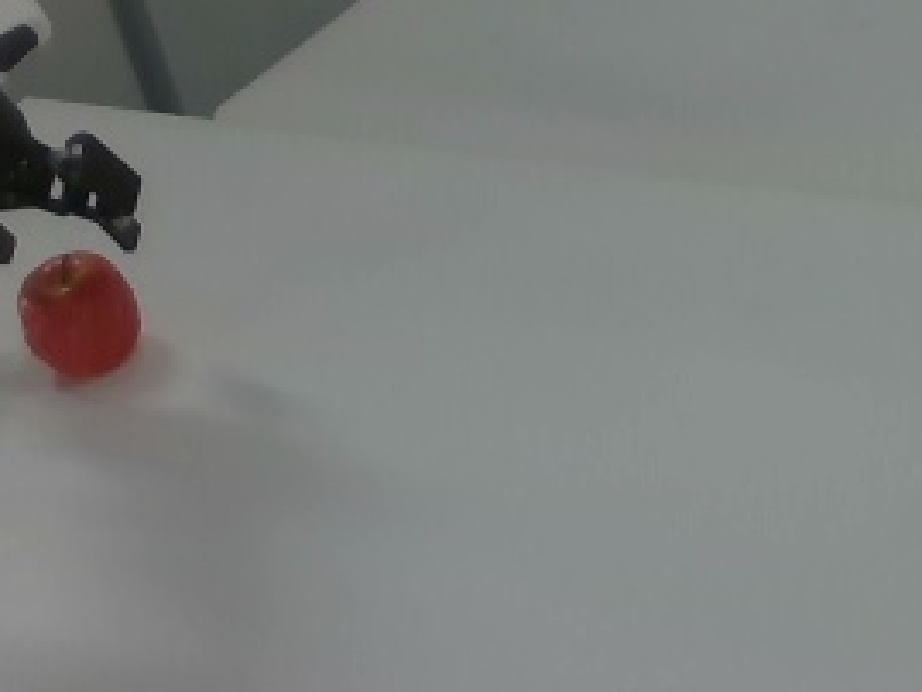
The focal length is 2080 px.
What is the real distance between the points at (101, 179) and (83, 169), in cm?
1.7
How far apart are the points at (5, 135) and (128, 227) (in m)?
0.118
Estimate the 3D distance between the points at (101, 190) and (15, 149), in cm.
5.9
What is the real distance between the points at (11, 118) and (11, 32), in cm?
7.0
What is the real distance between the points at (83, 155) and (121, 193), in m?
0.043
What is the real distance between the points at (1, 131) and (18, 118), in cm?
2.3
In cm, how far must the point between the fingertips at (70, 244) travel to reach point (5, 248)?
4.5
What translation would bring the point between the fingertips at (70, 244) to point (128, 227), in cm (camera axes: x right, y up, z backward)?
4.8, 1.0, 3.3
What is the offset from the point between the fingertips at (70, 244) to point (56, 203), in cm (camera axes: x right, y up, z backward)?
1.4, 2.4, 7.5
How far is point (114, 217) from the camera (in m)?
1.350
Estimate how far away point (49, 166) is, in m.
1.304
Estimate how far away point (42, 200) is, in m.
1.316
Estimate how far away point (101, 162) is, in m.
1.314
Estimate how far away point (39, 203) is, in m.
1.320
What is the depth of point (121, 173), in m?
1.330
